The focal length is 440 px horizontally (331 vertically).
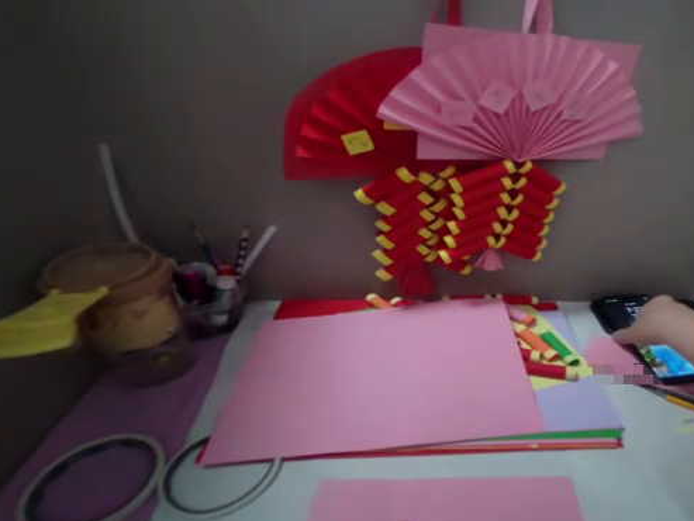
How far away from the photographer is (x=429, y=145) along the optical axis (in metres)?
0.404

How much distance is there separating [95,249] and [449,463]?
0.399 m

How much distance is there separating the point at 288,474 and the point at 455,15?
0.521 m

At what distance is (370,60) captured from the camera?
36.1 cm

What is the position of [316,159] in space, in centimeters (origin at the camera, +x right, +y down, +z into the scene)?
(-2.6, -12.3, 42.1)

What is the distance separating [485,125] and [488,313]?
294mm

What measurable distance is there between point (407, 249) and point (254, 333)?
0.224 meters

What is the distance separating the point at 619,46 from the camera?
34.1cm

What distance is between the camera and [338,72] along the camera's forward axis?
37.1 centimetres

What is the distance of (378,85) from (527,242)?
26.9 cm

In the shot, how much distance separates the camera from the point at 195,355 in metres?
0.567

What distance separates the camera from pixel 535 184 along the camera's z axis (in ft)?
1.403

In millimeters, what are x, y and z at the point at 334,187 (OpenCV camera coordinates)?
(-13, -115, 542)

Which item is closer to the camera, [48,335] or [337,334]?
[48,335]

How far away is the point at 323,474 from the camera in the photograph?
0.403 meters

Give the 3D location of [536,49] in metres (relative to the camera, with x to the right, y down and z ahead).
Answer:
(0.159, -0.246, 0.343)

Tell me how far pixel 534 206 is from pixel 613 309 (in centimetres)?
24.5

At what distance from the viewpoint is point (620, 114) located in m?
0.379

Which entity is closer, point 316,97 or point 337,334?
point 316,97

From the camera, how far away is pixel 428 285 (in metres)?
0.565
